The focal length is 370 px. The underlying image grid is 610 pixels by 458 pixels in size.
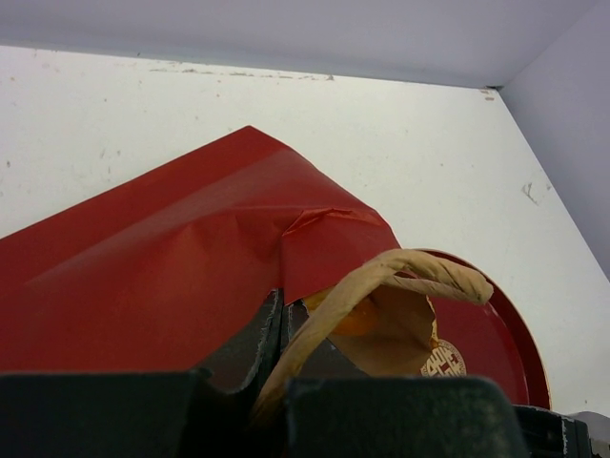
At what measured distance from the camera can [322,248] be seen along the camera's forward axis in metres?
0.167

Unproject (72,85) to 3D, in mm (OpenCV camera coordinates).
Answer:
(-283, -174, 436)

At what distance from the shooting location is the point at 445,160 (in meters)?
0.648

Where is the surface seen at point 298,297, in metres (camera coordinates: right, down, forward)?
(-0.004, 0.023, 0.132)

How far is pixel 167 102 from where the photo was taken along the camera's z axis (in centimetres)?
47.7

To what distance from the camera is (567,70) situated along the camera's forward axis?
0.753 m

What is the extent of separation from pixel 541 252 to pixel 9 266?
2.436ft

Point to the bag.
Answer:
(163, 277)

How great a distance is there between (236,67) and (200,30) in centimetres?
6.8

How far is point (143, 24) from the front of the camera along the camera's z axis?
486 mm

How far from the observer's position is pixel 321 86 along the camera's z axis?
1.981ft

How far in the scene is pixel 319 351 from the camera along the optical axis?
0.089 meters

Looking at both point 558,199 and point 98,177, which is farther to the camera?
point 558,199

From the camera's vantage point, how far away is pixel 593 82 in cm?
71.5

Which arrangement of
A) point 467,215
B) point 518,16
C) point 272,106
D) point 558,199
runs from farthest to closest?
point 558,199
point 518,16
point 467,215
point 272,106

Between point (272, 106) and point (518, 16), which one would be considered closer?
point (272, 106)

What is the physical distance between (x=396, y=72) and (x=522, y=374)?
557 mm

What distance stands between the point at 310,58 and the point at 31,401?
661 mm
